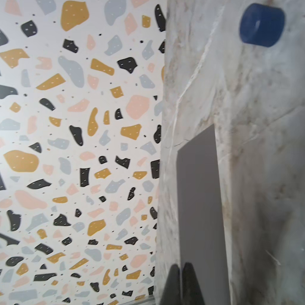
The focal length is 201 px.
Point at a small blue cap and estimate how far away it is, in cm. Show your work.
Position in the image: (261, 25)
Edge pixels: (240, 21), (283, 29)
Apparent span = sqrt((283 - 240)**2 + (29 - 21)**2) = 44 px
Real span ~ 3.3 cm
Depth = focal length * real span / apparent span = 201 * 3.3 / 44 = 15.1 cm
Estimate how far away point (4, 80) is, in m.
0.40
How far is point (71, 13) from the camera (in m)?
0.39
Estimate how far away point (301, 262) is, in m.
0.15
